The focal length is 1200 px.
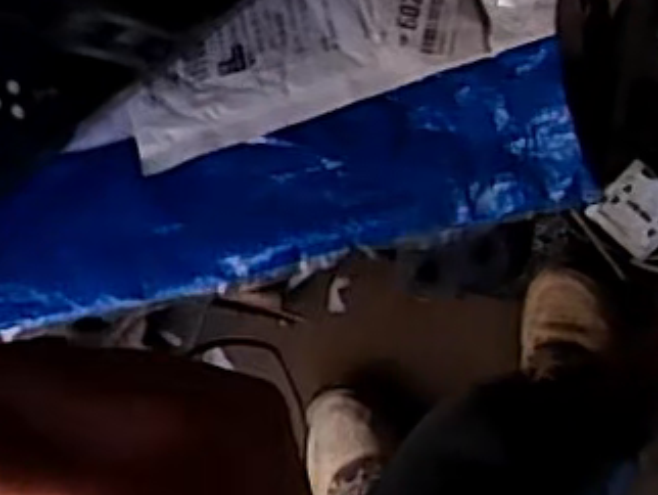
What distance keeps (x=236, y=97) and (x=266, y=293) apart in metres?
0.871

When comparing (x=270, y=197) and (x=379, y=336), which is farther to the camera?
(x=379, y=336)

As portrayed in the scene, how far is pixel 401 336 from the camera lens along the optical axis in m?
1.319

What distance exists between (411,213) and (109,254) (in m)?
0.125

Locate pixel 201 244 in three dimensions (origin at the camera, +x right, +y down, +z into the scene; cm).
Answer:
(-5.0, -0.1, 48.6)

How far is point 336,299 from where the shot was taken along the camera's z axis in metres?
1.321

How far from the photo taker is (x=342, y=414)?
4.168 ft

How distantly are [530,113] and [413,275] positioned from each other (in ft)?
2.816

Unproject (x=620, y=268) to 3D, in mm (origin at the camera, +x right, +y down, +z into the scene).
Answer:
(308, 23, 1249)

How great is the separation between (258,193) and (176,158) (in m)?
0.037

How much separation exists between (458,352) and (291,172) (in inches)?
33.86

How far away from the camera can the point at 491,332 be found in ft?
4.271

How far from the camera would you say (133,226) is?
1.628 ft

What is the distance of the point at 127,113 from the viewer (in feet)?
1.654

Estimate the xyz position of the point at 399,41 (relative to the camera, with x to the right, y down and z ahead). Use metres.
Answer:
(0.027, -0.078, 0.456)

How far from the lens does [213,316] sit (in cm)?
137.3

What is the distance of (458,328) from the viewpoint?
130.4 centimetres

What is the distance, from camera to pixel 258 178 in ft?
1.583

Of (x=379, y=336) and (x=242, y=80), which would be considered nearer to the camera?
(x=242, y=80)

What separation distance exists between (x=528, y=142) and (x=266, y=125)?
105 mm
